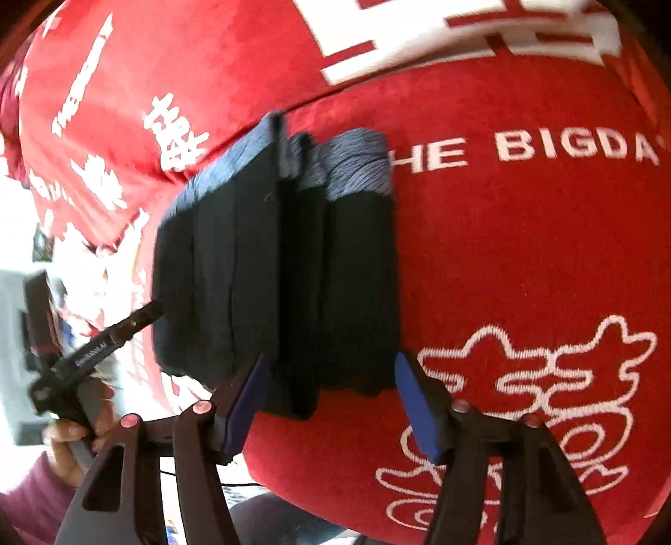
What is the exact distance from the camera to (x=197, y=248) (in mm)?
192

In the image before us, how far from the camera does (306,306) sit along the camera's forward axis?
0.143m

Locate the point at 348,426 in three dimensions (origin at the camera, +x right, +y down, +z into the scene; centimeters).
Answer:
(0.9, 10.8, 16.3)

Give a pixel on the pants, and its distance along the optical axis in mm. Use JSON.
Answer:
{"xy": [276, 275], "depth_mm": 138}

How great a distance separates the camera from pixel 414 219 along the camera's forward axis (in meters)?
0.163

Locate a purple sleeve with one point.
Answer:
(34, 499)

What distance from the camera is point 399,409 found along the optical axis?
145 mm

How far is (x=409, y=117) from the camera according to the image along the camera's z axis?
18.0cm

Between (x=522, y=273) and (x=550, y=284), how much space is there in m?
0.019

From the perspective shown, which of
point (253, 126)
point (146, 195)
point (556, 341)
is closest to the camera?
point (556, 341)

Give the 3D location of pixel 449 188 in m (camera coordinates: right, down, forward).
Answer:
(0.073, -0.055, 0.153)

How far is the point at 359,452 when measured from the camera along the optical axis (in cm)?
15.6

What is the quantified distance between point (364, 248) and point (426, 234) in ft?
0.149

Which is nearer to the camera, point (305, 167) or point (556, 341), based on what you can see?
point (556, 341)

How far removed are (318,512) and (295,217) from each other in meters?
0.261

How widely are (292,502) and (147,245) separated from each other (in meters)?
0.577

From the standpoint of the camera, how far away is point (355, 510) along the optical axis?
0.152 metres

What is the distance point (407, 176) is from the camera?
172 millimetres
